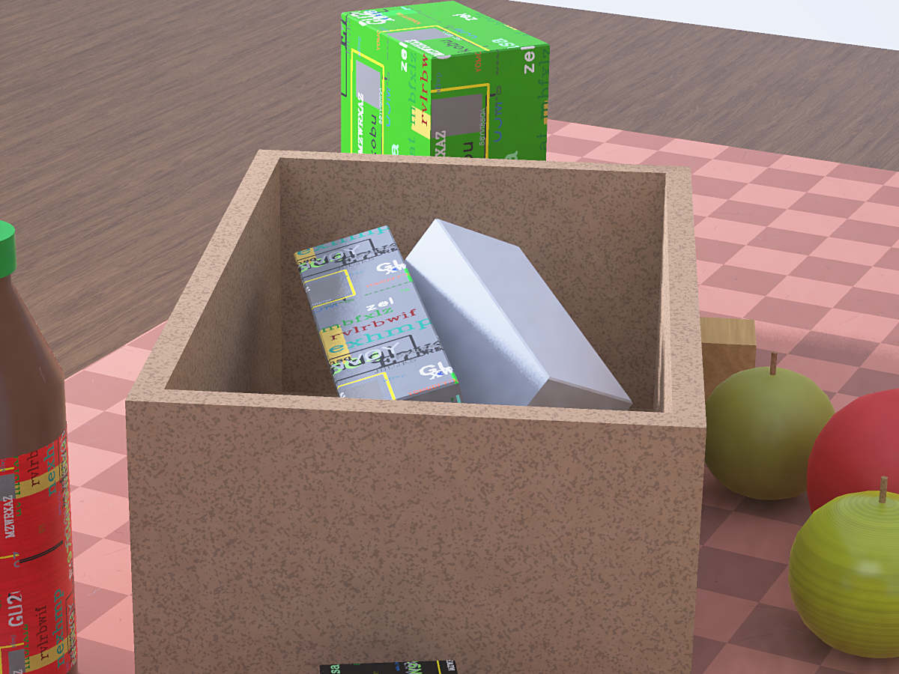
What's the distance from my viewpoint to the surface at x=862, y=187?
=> 143.9 cm.
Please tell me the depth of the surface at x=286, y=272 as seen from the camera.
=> 109.1 cm.
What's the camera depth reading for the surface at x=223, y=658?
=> 83.8 cm.
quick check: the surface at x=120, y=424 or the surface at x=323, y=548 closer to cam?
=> The surface at x=323, y=548.
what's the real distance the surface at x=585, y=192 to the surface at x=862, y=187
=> 42.2 cm.
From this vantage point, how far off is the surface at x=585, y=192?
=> 106.5 cm.
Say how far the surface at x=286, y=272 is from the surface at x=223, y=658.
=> 29.2 cm.
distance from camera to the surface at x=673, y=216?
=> 100.1 cm.
